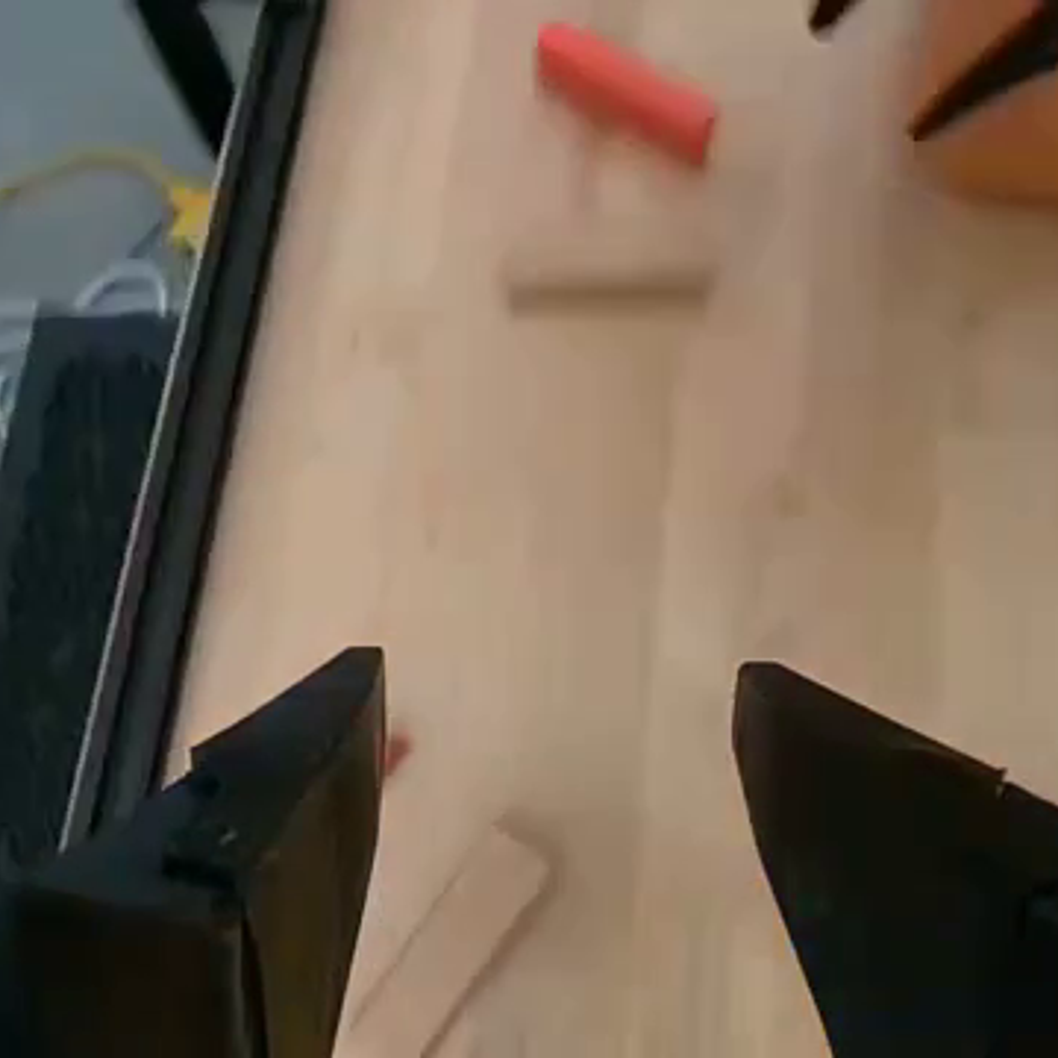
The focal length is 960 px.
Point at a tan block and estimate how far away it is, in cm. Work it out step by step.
Location: (451, 924)
Edge pixels: (411, 933), (481, 982)
Apparent size = √((481 − 411)² + (982 − 933)²) = 85 px
Actual size ≈ 2.6 cm
Distance from the camera = focal length × actual size / apparent size = 960 × 2.6 / 85 = 29.4 cm
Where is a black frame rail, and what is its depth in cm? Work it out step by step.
Location: (139, 589)
Edge pixels: (163, 408), (234, 425)
Apparent size = √((234 − 163)² + (425 − 408)²) = 73 px
Actual size ≈ 2.5 cm
Distance from the camera = focal length × actual size / apparent size = 960 × 2.5 / 73 = 32.9 cm
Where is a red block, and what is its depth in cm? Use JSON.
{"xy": [630, 95], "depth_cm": 36.8}
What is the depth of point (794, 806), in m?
0.09
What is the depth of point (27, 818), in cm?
32.9
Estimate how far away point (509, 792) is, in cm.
31.5
